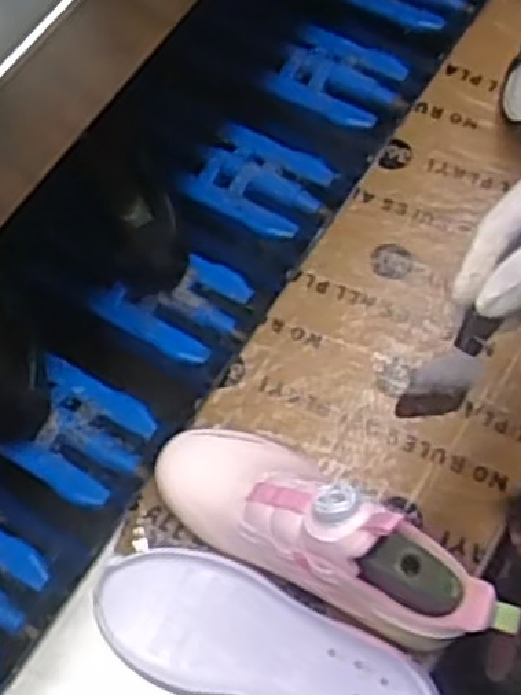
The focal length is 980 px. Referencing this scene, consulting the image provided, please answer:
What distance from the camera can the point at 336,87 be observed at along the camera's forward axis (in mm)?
905

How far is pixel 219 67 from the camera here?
94.4 cm

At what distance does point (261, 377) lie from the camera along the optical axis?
755mm

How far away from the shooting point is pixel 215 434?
2.279 feet

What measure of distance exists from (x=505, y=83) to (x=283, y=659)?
50.0cm

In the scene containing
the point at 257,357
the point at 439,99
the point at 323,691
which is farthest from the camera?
the point at 439,99

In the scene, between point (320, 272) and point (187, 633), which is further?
point (320, 272)

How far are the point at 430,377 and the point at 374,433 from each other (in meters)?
0.159

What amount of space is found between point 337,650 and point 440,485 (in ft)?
0.460

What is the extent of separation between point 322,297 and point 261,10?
0.347 m

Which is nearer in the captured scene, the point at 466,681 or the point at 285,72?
the point at 466,681

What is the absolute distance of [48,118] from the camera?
2.455 ft

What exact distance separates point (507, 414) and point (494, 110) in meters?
0.276

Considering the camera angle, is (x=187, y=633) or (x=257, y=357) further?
(x=257, y=357)

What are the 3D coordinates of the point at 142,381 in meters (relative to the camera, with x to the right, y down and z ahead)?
(-0.148, 0.041, 1.222)

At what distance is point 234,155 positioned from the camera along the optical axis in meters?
0.877

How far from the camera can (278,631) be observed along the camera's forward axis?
66.2cm

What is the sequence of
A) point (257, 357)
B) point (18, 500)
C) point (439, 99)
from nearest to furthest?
1. point (257, 357)
2. point (439, 99)
3. point (18, 500)

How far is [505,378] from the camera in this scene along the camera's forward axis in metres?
0.751

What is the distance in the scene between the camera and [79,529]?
0.911 m

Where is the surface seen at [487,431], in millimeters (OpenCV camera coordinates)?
(167, 62, 732)

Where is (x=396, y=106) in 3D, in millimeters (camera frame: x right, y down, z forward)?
(125, -222, 893)

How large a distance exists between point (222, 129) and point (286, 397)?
0.983 feet
